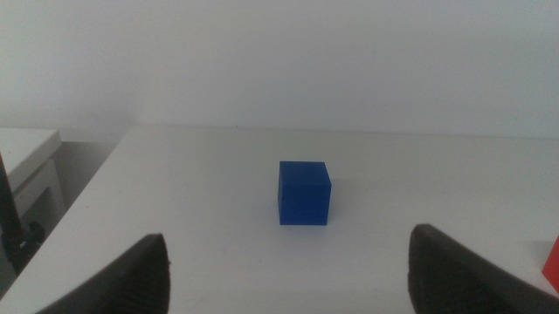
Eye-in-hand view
(1) Should you shift left or right to be lined up with the blue cube?
Solution: Right.
(2) How far should the end effector advance along its axis to be level with the blue cube?
Solution: ~25.2 cm.
